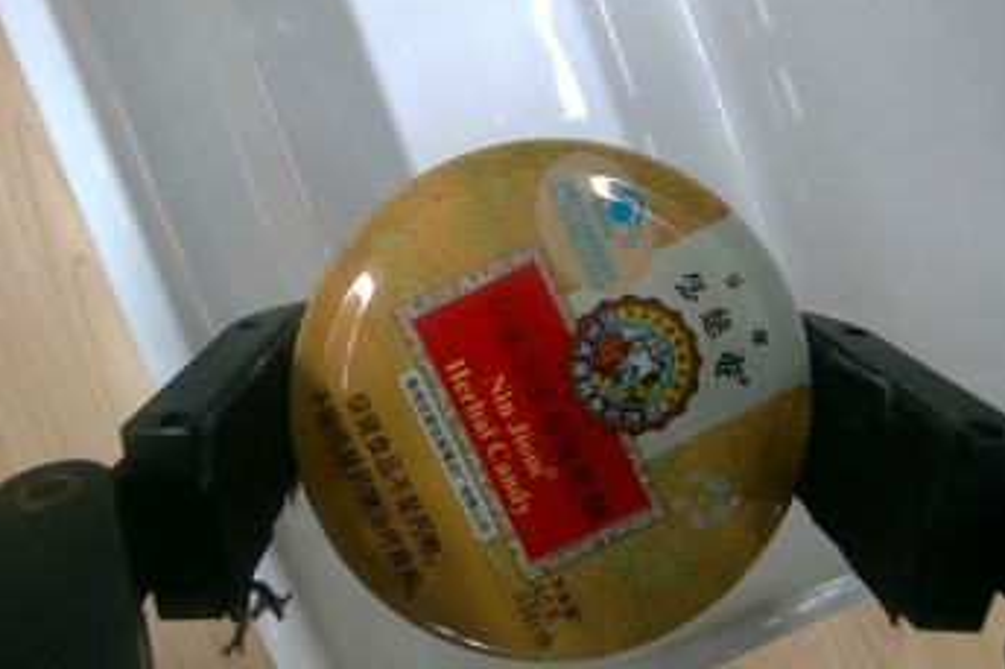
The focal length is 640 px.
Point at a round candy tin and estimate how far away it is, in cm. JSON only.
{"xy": [550, 395], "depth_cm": 7.9}
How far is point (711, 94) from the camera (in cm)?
22.5
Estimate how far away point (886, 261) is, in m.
0.20
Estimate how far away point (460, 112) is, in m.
0.22
